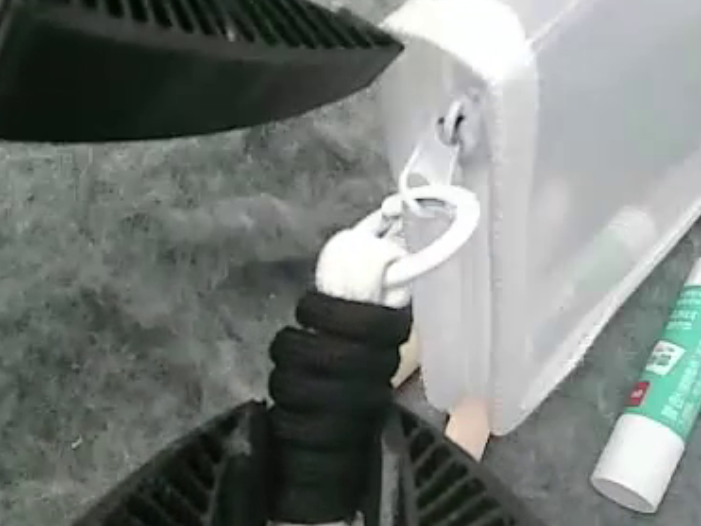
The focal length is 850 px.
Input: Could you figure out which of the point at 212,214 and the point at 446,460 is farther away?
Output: the point at 212,214
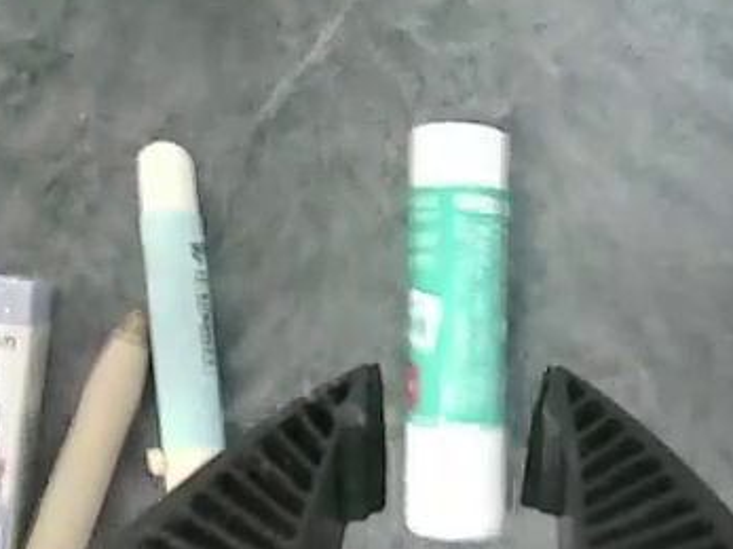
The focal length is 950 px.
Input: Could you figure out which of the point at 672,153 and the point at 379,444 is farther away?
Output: the point at 672,153
